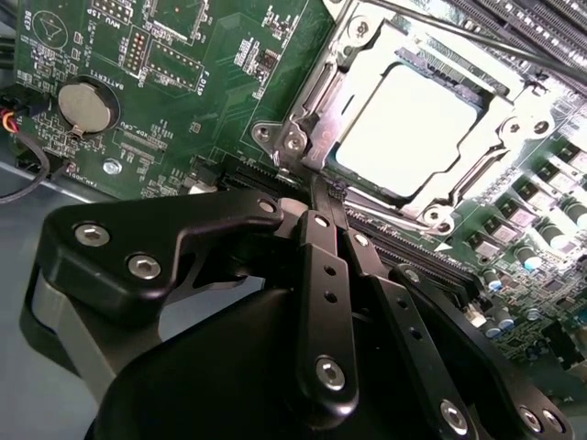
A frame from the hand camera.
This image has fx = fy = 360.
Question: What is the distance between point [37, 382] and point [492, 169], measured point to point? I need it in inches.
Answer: 12.2 inches.

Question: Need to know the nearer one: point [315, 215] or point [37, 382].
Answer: Point [315, 215].

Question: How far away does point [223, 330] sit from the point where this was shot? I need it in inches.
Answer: 2.8 inches.

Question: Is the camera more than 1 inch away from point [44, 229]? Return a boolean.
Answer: True

